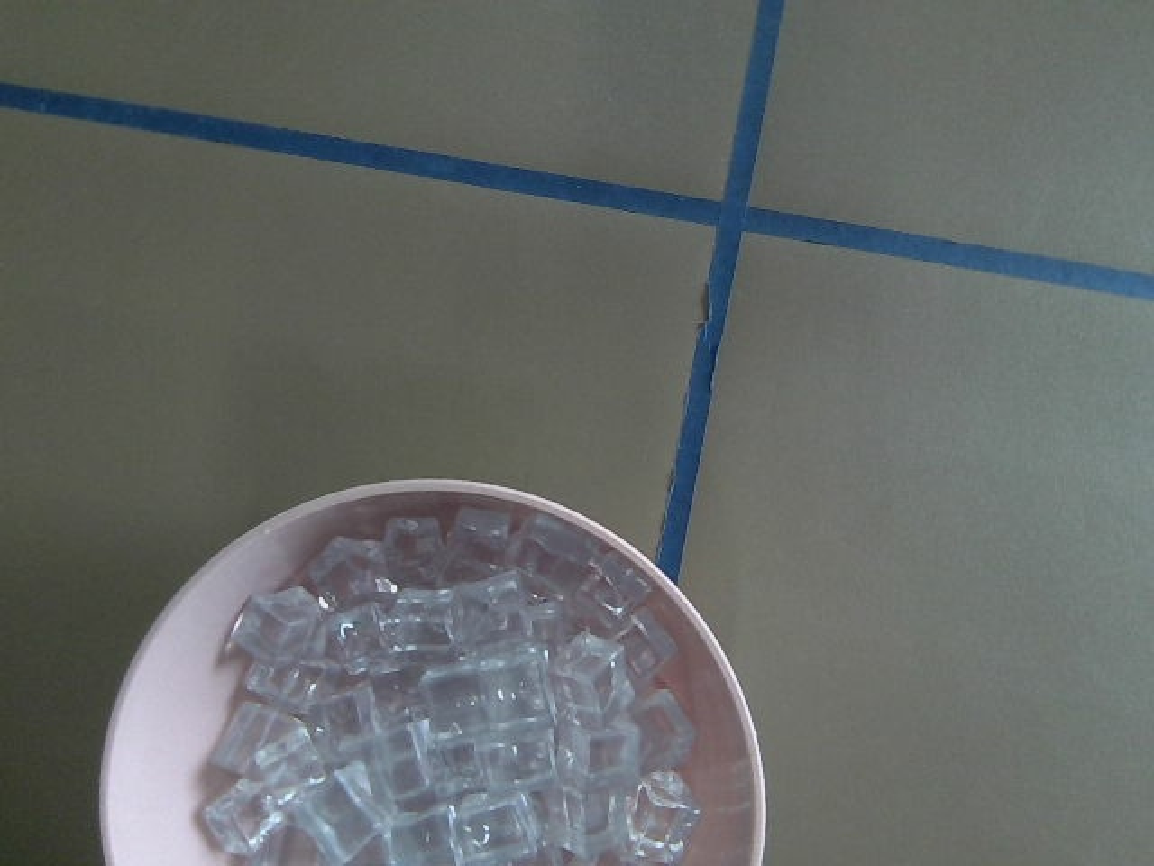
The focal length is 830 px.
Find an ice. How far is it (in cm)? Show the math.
Position in the image: (662, 810)
Edges: (632, 803), (691, 829)
Size in pixels = sqrt((691 - 632)^2 + (829 - 803)^2) = 64 px
True size: about 2.3 cm
Depth = focal length * true size / size in pixels = 830 * 2.3 / 64 = 29.8 cm
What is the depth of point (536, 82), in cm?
34.3
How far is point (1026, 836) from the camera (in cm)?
34.8
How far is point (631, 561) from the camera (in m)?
0.255
